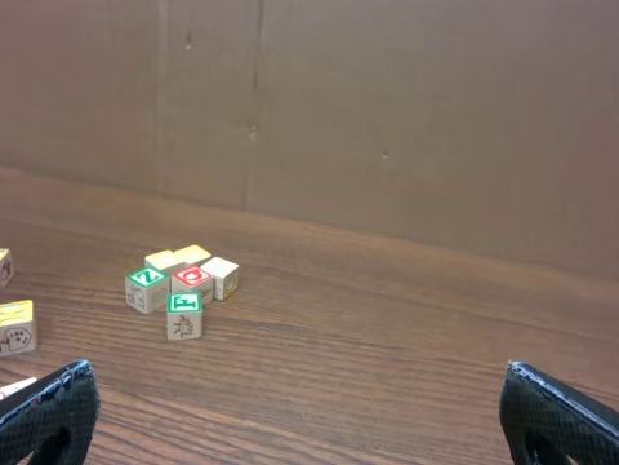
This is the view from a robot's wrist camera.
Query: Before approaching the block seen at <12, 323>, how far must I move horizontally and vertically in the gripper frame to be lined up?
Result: 22.5 cm left and 13.0 cm down
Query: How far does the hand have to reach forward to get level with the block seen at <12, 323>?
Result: about 19.2 cm
